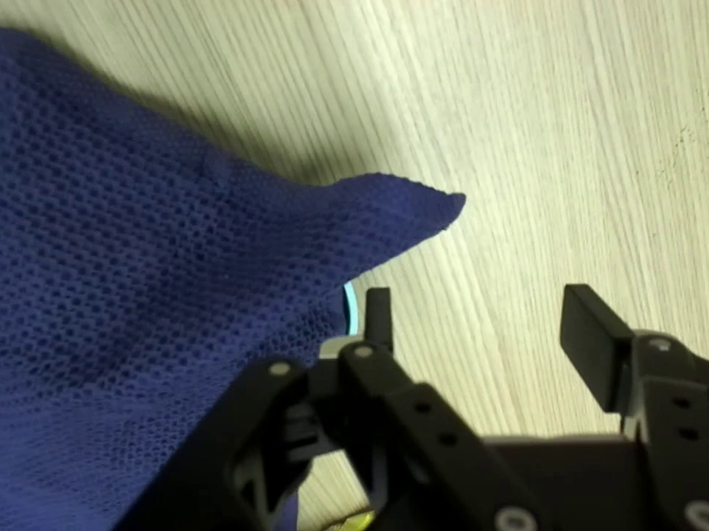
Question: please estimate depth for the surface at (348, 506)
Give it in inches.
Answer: 14.5 inches

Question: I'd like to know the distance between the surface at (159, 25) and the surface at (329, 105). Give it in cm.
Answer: 8.0 centimetres

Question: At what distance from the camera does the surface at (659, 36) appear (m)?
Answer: 0.260 metres

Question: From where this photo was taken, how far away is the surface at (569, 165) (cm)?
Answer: 28.3 centimetres

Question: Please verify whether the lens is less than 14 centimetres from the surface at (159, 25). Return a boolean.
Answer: False

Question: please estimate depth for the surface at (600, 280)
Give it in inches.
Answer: 12.5 inches

